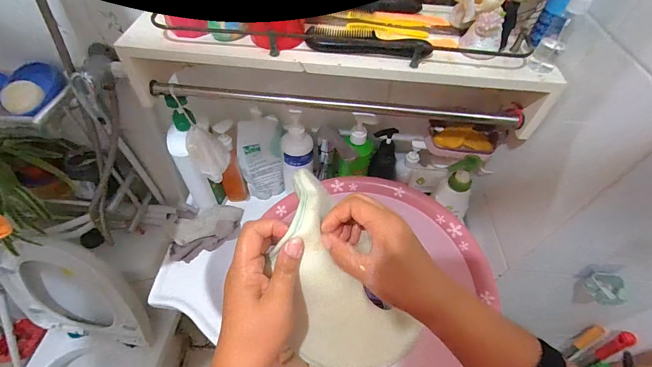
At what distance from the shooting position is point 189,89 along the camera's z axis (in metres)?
0.503

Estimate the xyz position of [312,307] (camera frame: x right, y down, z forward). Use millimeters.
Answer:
(-14, 127, 324)

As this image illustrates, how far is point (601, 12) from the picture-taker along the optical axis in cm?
38.2

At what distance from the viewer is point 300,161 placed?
63.7cm

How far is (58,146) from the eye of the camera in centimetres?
72.0

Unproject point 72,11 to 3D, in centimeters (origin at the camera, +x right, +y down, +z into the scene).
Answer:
(-41.6, -28.3, 52.1)

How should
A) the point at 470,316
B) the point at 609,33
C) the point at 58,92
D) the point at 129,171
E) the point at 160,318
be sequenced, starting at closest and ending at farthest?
the point at 470,316, the point at 609,33, the point at 58,92, the point at 129,171, the point at 160,318

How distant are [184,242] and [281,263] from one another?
429 mm

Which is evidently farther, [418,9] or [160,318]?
[160,318]

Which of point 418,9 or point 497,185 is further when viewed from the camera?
point 497,185

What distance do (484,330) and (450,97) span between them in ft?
1.467

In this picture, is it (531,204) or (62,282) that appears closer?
(531,204)

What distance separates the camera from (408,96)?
23.39 inches

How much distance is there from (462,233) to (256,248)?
370mm

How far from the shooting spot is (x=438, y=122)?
0.587m

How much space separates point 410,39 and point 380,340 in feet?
1.283

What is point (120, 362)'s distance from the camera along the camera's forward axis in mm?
1124

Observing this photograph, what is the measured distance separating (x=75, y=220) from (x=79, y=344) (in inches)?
20.18

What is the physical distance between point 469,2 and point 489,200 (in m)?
0.401

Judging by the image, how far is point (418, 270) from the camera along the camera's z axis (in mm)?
273

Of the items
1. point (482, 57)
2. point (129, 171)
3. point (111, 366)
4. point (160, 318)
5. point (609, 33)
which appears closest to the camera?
point (609, 33)

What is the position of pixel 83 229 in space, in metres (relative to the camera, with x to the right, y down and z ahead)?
(-0.606, 0.115, 0.791)

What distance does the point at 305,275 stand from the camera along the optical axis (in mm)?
304
